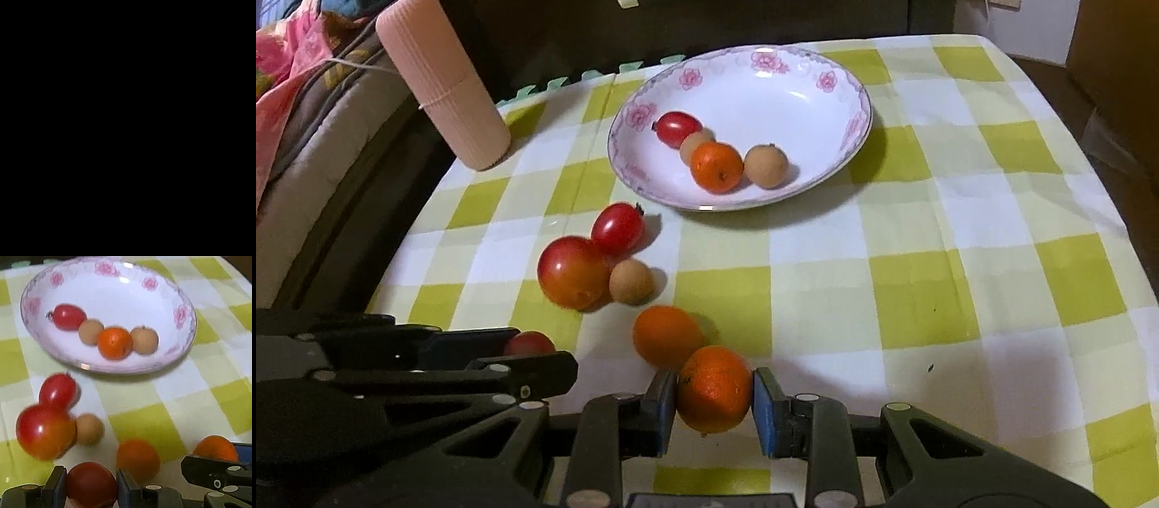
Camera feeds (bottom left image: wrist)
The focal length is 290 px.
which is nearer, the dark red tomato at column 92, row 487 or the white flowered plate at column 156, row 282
the dark red tomato
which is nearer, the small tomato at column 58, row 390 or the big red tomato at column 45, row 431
the big red tomato
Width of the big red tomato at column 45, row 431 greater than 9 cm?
no
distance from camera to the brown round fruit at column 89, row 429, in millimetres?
222 mm
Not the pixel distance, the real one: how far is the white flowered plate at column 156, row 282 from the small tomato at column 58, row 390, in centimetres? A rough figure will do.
19 cm
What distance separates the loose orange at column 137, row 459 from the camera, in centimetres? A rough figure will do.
20 cm
